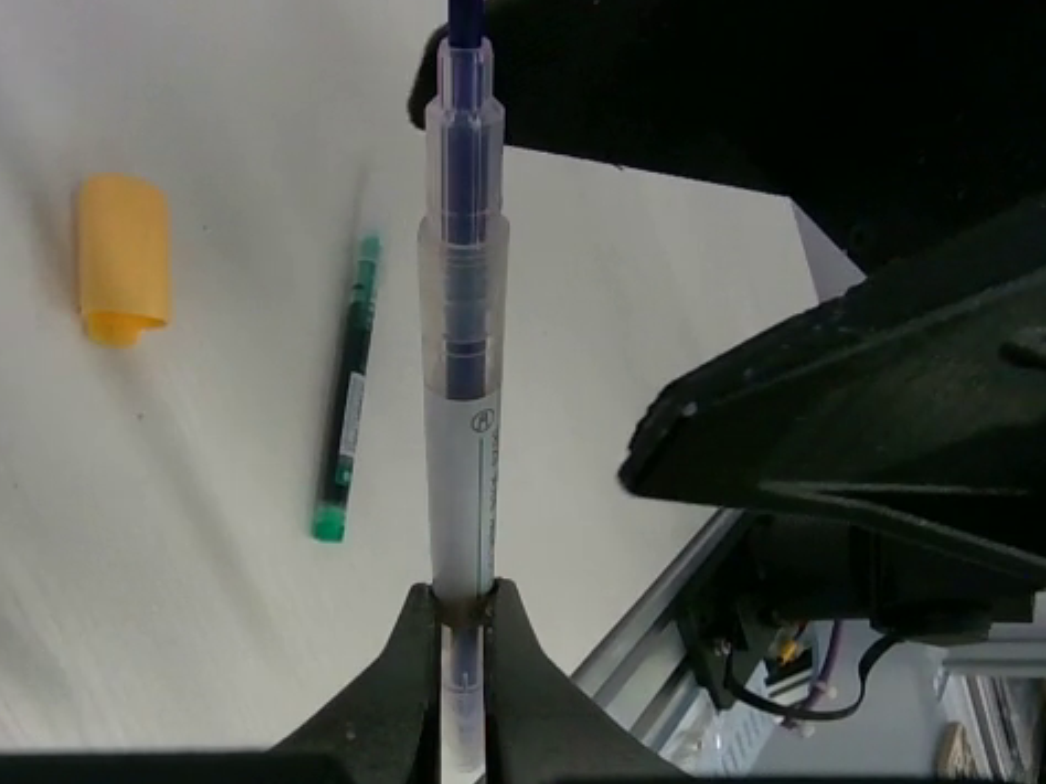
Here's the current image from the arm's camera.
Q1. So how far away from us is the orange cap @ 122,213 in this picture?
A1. It's about 23.4 cm away.

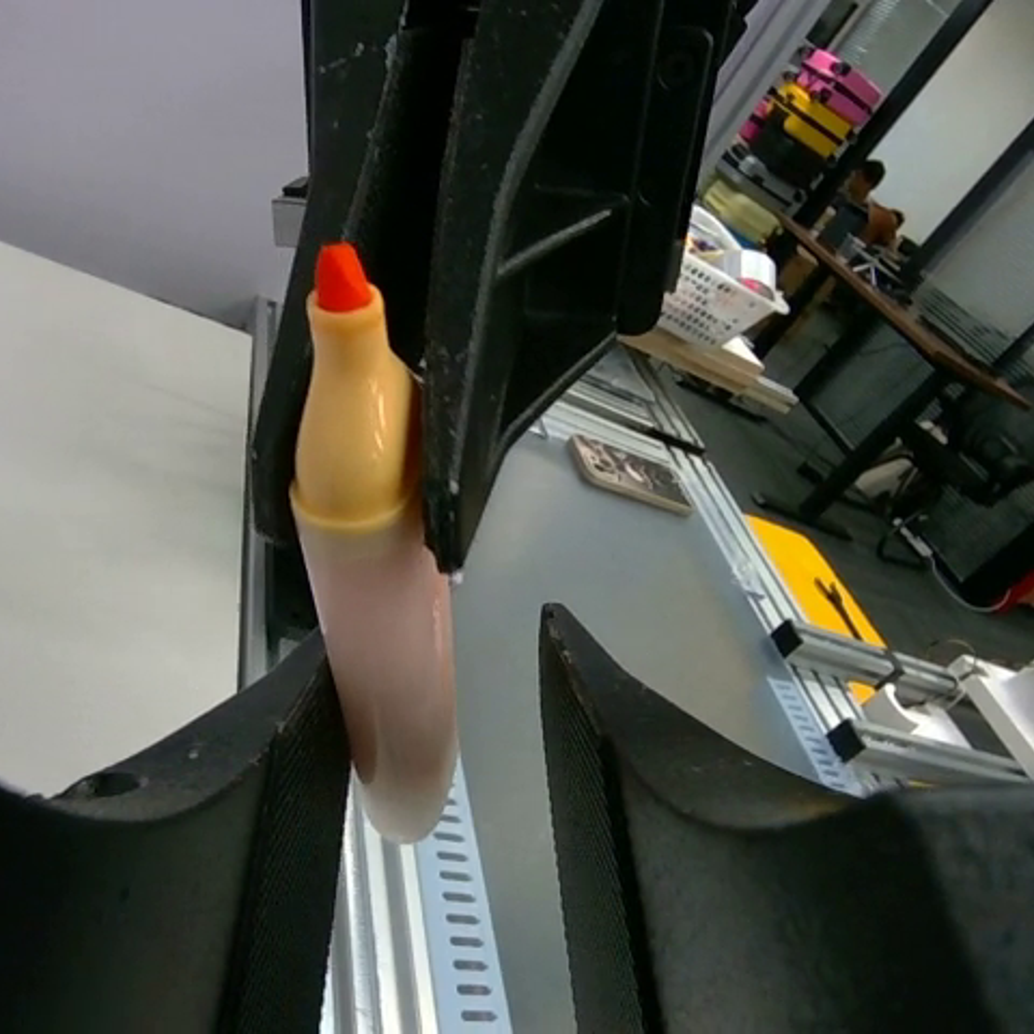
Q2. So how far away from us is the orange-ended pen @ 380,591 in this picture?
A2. It's about 9.8 cm away.

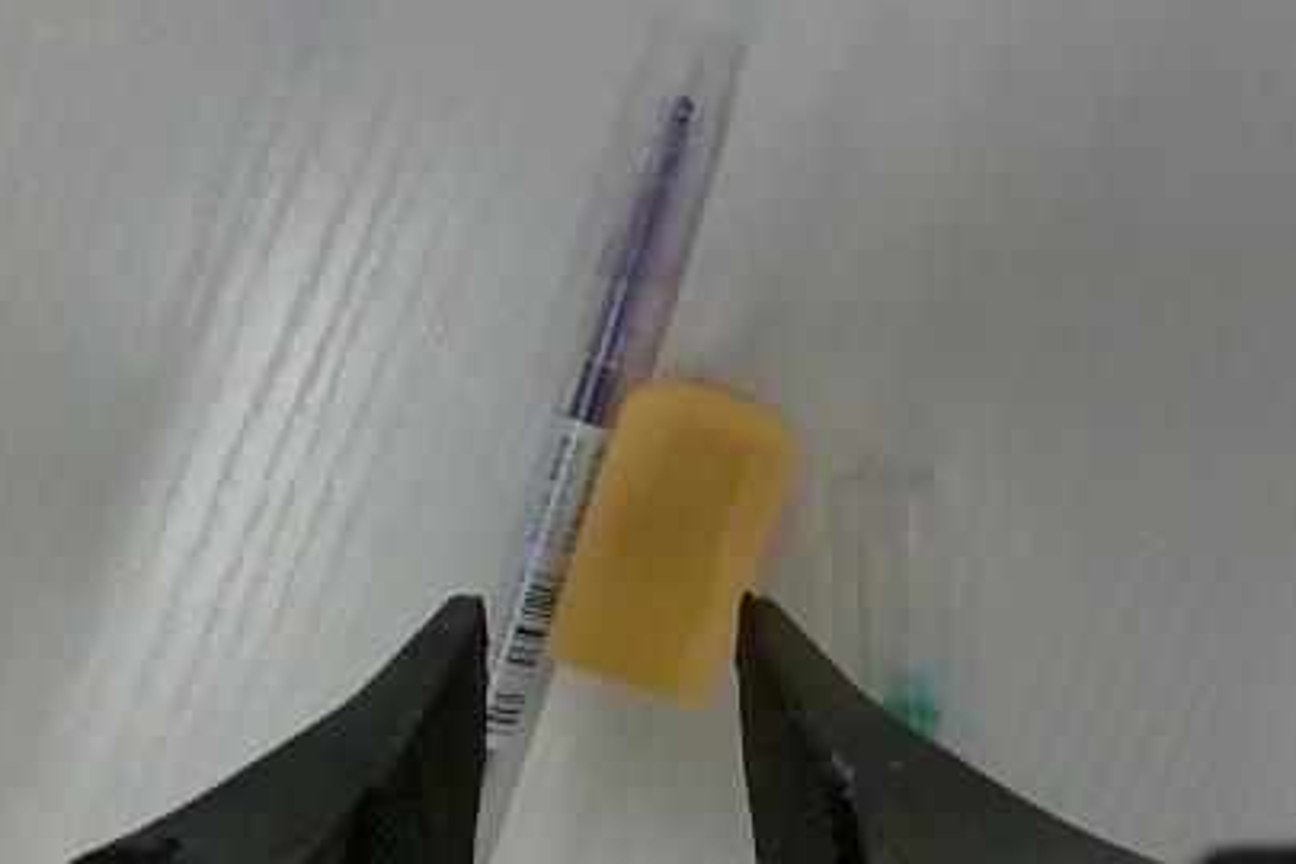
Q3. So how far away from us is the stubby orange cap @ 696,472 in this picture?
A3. It's about 16.1 cm away.

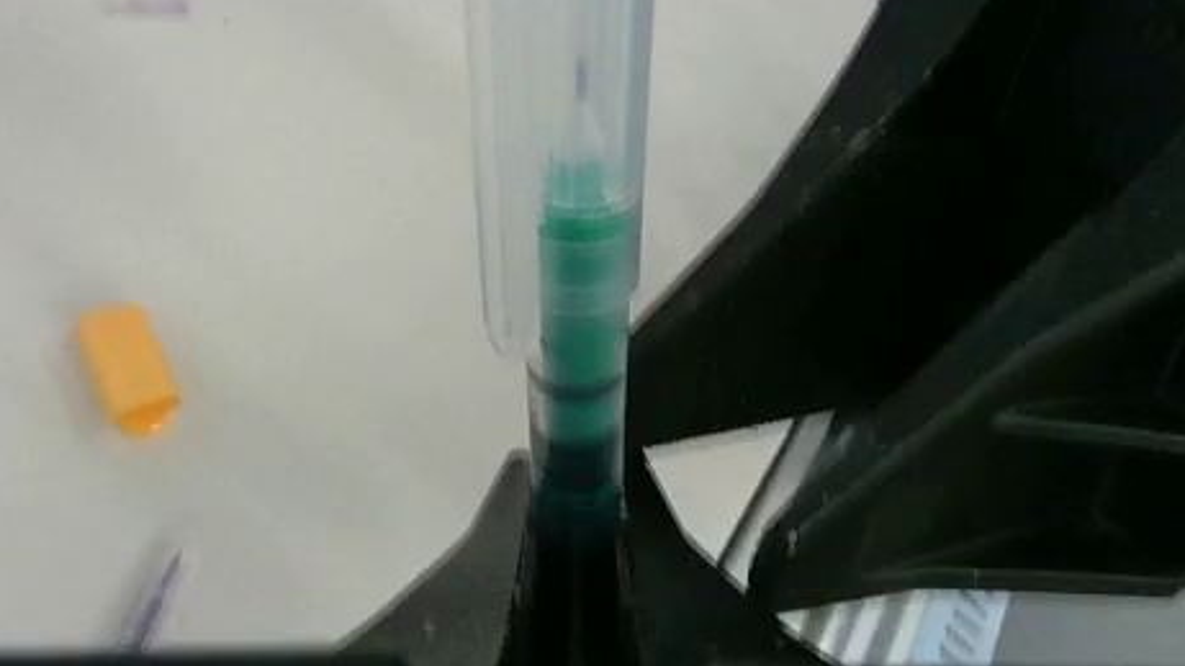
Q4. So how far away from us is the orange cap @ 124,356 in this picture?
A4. It's about 33.5 cm away.

